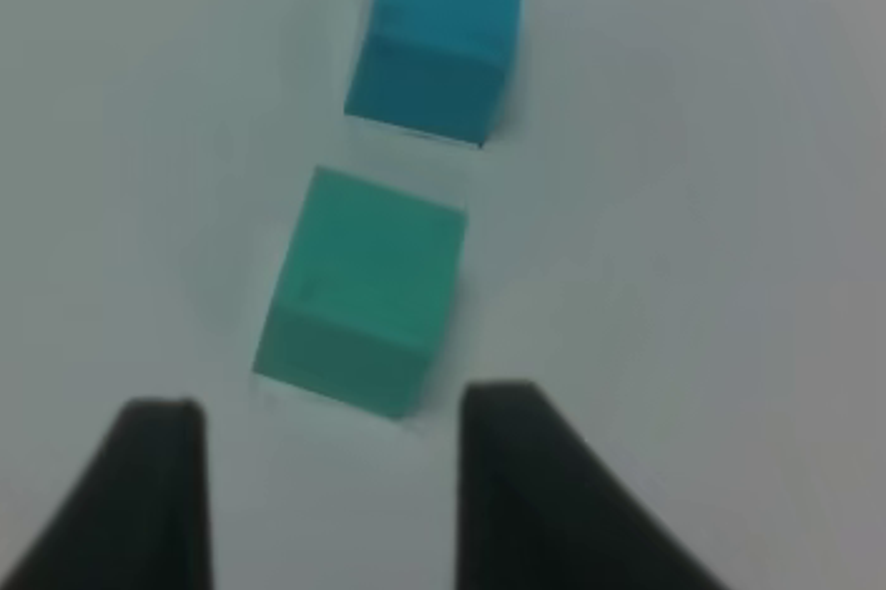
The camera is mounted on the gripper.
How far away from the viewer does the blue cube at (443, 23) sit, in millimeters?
407

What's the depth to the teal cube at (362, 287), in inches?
14.1

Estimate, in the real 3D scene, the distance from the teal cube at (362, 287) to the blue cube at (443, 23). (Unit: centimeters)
8.5

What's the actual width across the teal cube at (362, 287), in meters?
0.041

